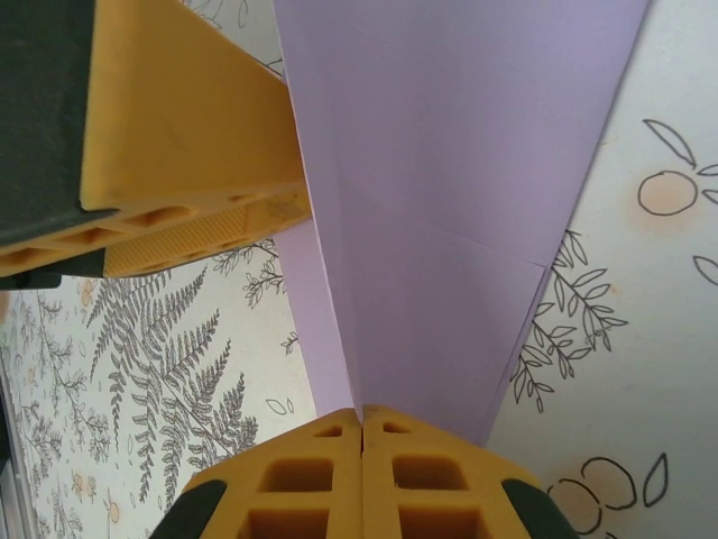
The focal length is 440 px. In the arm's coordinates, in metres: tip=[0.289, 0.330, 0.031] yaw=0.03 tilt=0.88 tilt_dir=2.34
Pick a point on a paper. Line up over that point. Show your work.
Paper: pixel (450, 122)
Going straight down, the gripper lands at: (402, 419)
Offset right in the picture ≈ 0.016 m
Offset up in the picture ≈ 0.069 m
Picture right, in the arm's axes = (cos(yaw), sin(yaw)) = (cos(0.03), sin(0.03)) = (1.000, 0.030)
Picture up, in the arm's axes = (-sin(yaw), cos(yaw)) = (-0.030, 1.000)
Move = offset right × picture right + offset up × picture up = 0.016 × (1.000, 0.030) + 0.069 × (-0.030, 1.000) = (0.014, 0.069) m
Target = tip + move = (0.289, 0.330) + (0.014, 0.069) = (0.303, 0.399) m
Distance to move = √(0.014² + 0.069²) = 0.070 m
Lined up already (within 0.02 m)? 0.070 ≥ 0.02, so no
